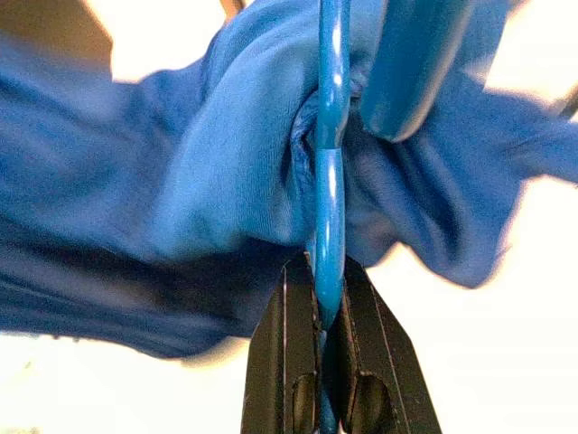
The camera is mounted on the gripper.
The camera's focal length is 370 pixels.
Input: Find the depth of the spot at pixel column 297, row 290. No need to be exact. Tell me briefly.
Output: It's 81 mm away.
Input: From this vantage point, how far off is the spot at pixel column 292, row 222? No need to be exact. Tell me briefly.
Output: Close to 105 mm.
Input: What is the Euclidean distance between the spot at pixel column 292, row 222 and the spot at pixel column 392, row 370? No need to be exact. Tell me briefly.
Output: Somewhere around 49 mm.
Input: Measure how far the spot at pixel column 239, row 152 and the spot at pixel column 259, row 184 are from each other. No need to be exact. Tell me briefly.
Output: The distance is about 10 mm.
Input: Of the spot at pixel column 259, row 184 and the spot at pixel column 398, row 357, which sits deeper in the scene? Tell me briefly.
Output: The farther one is the spot at pixel column 259, row 184.
Input: What's the depth of the spot at pixel column 300, row 398 in this frame? No need to be exact. Tell me briefly.
Output: Around 66 mm.
